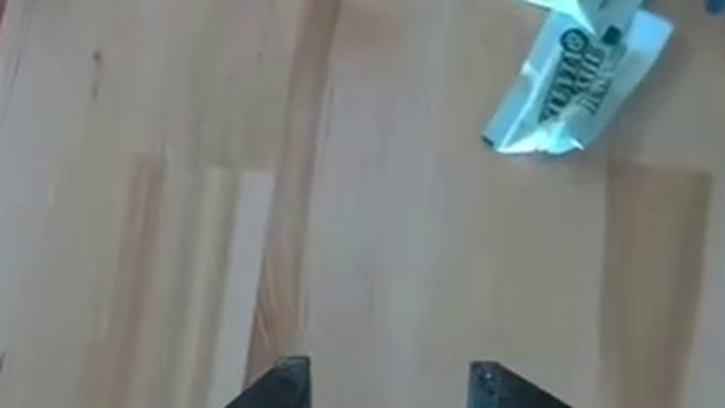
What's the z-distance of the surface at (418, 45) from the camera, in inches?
About 8.8 in.
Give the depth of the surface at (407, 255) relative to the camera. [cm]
Maybe 20.3 cm.
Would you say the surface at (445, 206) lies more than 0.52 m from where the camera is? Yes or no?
no
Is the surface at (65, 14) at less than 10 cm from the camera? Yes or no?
no
